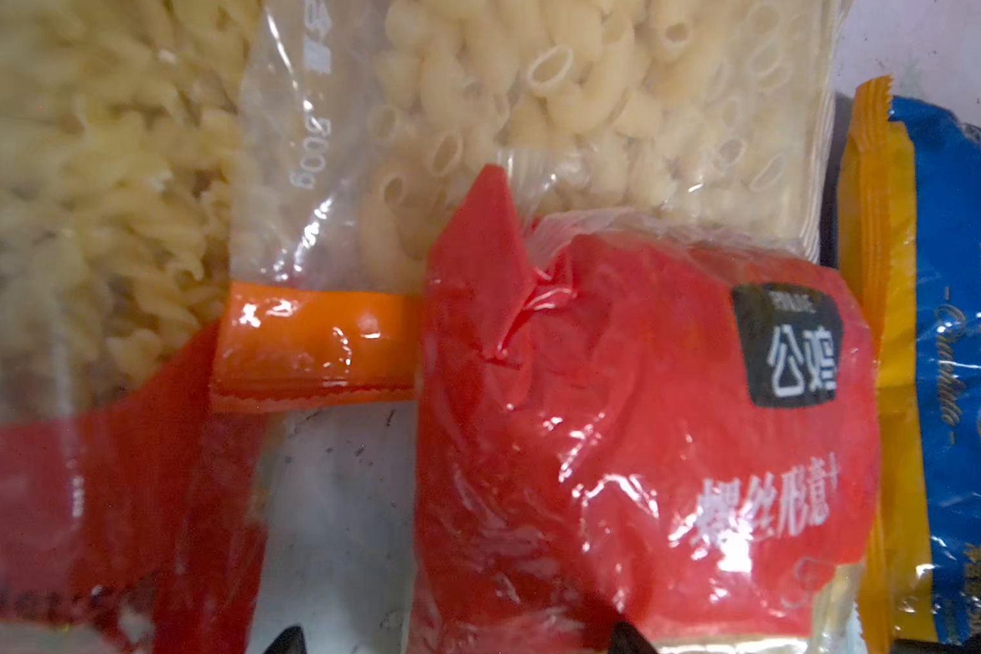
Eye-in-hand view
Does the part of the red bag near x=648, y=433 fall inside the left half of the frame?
no
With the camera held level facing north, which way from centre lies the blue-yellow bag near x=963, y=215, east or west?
east
